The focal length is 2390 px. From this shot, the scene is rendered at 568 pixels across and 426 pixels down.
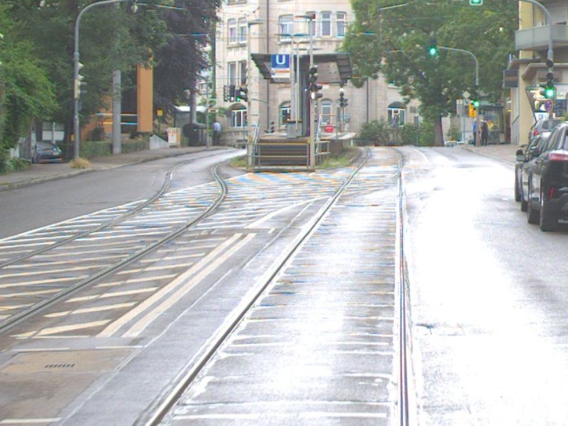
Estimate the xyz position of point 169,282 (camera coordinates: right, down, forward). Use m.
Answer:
(-1.31, 0.79, 27.60)

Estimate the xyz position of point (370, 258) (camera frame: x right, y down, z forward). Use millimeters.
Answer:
(1129, 590, 31158)

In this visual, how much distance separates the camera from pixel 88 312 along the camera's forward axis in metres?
23.3

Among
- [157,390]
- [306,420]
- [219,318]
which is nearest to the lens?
[306,420]

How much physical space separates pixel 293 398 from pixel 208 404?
63 centimetres

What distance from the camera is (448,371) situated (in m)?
16.9

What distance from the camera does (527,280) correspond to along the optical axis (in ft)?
88.9

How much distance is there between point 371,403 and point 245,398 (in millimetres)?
934

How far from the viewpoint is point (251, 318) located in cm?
2188

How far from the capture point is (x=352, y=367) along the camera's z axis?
17582 mm

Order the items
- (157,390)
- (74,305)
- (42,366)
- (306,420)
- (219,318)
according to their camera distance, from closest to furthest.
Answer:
1. (306,420)
2. (157,390)
3. (42,366)
4. (219,318)
5. (74,305)

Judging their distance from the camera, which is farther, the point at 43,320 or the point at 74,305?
the point at 74,305

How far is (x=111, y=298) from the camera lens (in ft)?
83.6

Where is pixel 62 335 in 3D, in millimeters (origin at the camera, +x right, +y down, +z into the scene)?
(-1910, 1052, 20763)

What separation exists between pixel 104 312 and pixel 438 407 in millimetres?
8679

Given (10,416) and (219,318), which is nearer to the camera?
(10,416)

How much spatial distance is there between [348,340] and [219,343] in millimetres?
1126

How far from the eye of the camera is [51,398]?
15.9 m

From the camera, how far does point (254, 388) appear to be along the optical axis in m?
15.9

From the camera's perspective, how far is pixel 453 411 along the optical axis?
48.0ft

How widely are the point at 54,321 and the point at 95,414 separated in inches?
306

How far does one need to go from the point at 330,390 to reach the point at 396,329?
457cm
